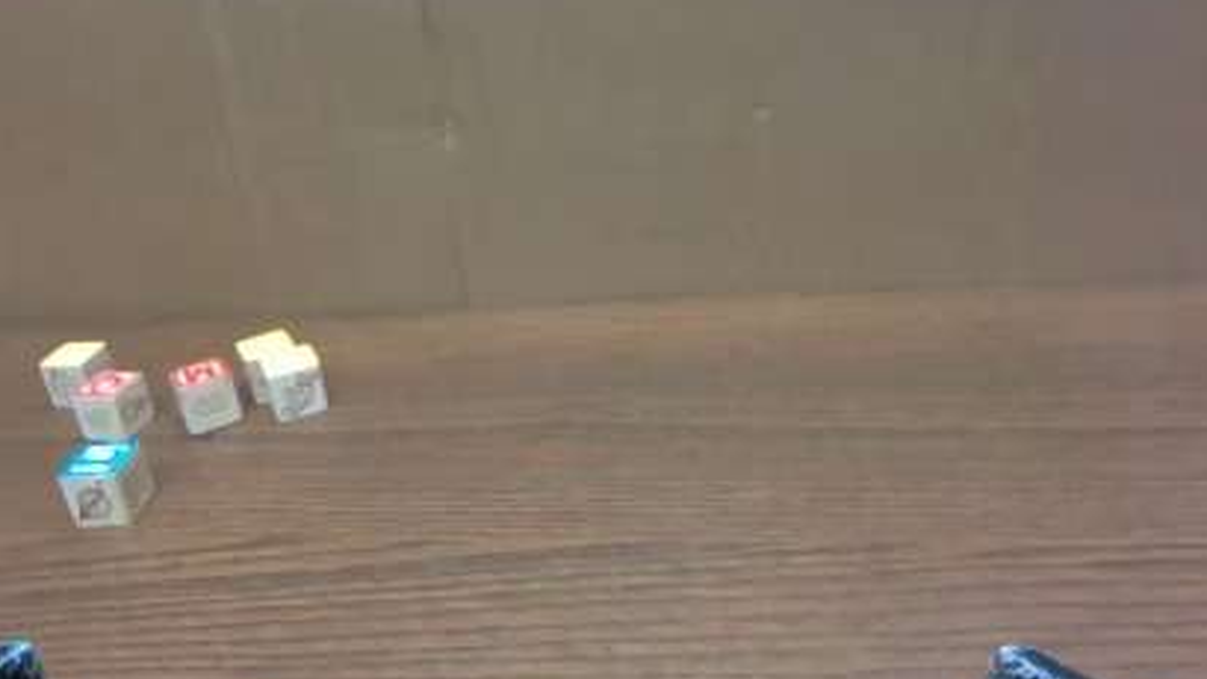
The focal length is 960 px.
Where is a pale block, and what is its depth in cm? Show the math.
Location: (113, 405)
Edges: (72, 404), (151, 404)
Size in pixels = 151 − 72 = 79 px
True size ≈ 4.2 cm
Depth = focal length × true size / size in pixels = 960 × 4.2 / 79 = 51.0 cm
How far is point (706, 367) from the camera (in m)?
0.540
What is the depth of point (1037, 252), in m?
0.572
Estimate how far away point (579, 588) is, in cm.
38.5
